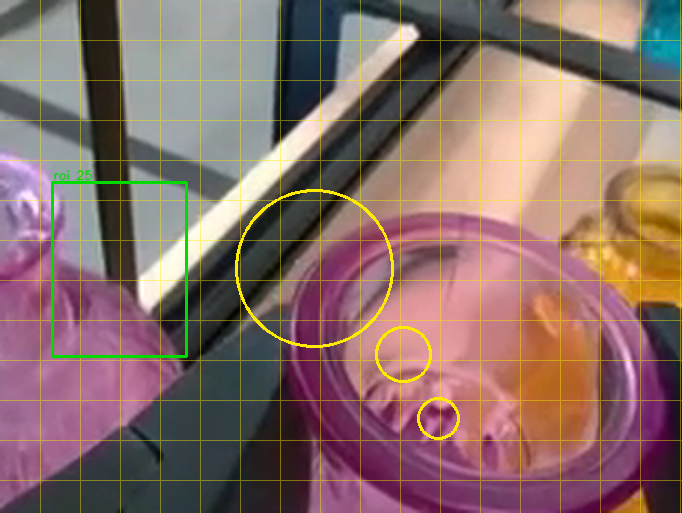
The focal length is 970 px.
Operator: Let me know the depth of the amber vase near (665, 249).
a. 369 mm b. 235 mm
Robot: b
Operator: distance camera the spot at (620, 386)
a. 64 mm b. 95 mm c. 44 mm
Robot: b
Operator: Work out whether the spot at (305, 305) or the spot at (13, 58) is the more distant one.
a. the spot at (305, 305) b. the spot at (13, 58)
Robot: b
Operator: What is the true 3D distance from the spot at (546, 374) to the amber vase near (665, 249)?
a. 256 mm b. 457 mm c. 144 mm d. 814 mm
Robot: c
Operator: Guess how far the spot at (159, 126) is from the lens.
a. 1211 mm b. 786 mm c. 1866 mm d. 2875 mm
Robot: c
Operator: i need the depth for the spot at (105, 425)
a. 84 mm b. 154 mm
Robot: b
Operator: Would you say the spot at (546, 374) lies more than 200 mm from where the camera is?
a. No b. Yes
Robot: a
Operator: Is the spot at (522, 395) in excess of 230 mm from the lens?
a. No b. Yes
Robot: a
